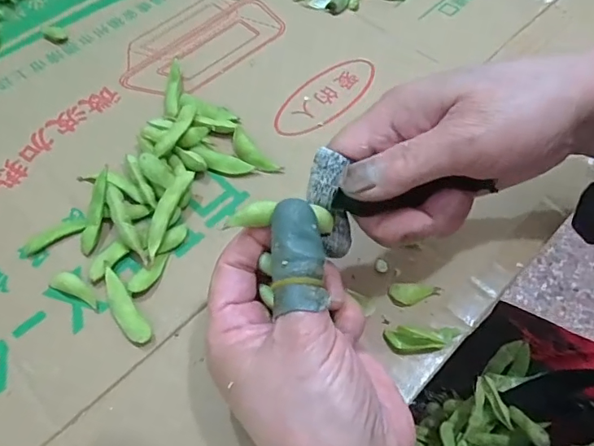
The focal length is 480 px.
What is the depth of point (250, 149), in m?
0.32
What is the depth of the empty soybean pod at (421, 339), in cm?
25.8
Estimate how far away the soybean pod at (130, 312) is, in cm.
27.3
